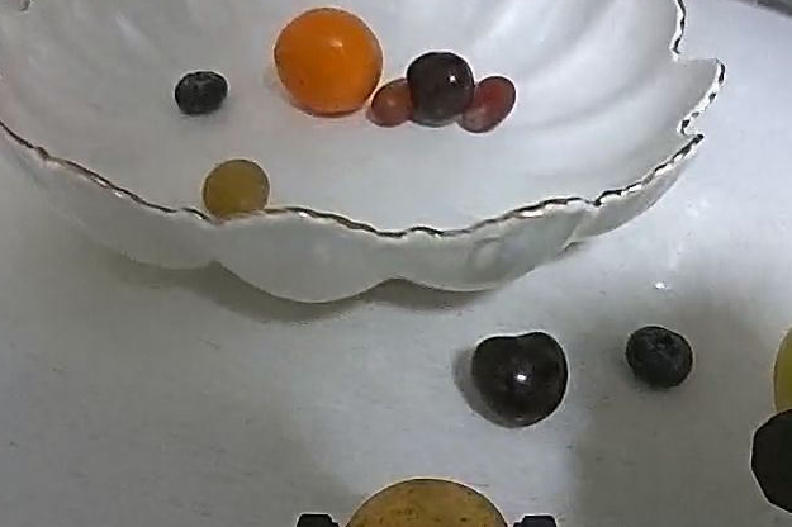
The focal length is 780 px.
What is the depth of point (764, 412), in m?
0.249
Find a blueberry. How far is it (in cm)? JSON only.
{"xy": [660, 357], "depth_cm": 24.4}
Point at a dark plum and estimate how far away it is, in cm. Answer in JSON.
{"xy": [518, 380], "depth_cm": 22.1}
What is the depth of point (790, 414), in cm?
13.8
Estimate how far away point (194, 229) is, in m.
0.193
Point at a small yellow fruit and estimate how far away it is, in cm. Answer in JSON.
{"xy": [235, 186], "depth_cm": 25.8}
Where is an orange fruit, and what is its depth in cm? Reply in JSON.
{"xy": [325, 62], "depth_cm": 29.7}
